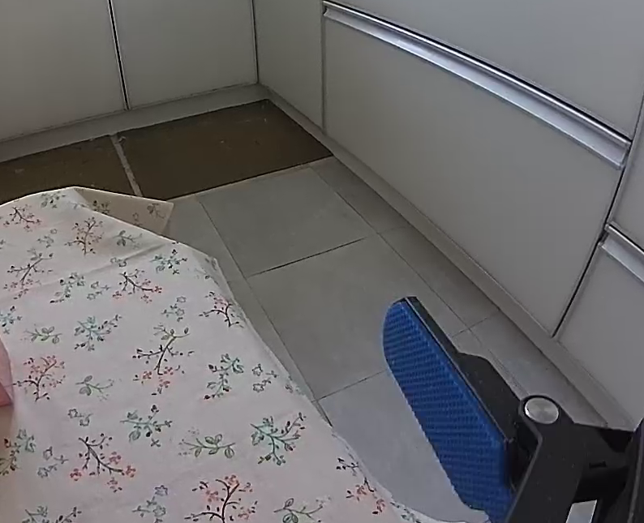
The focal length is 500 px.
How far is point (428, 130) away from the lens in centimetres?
84.3

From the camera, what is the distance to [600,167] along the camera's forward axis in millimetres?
554

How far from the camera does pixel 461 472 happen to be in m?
0.089

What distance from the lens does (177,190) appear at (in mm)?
1125

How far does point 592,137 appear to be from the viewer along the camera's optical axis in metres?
0.551

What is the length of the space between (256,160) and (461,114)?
62.0cm

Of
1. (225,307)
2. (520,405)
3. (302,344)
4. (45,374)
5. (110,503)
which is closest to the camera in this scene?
(520,405)

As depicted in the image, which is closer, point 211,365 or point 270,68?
point 211,365

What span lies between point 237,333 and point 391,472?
336mm

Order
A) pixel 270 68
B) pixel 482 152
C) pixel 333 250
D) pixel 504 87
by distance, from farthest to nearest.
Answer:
1. pixel 270 68
2. pixel 333 250
3. pixel 482 152
4. pixel 504 87

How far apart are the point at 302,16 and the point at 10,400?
1009mm

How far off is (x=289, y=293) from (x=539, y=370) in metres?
0.469

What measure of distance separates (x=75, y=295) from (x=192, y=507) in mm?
284

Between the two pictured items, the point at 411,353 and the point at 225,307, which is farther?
the point at 225,307

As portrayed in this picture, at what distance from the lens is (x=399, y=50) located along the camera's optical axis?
2.706 feet

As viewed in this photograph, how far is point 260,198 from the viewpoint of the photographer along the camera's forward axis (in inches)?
44.11

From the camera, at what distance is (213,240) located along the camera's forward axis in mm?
1002

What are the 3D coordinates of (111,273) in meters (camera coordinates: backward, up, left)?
(-0.540, -0.018, 0.239)

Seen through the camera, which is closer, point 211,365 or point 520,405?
point 520,405

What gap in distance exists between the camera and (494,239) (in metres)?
0.785

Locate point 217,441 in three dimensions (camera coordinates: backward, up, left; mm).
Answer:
(-398, -154, 79)

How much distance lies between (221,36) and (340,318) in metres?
0.883

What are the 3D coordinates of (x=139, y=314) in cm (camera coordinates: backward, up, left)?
(-49.5, -5.8, 18.6)
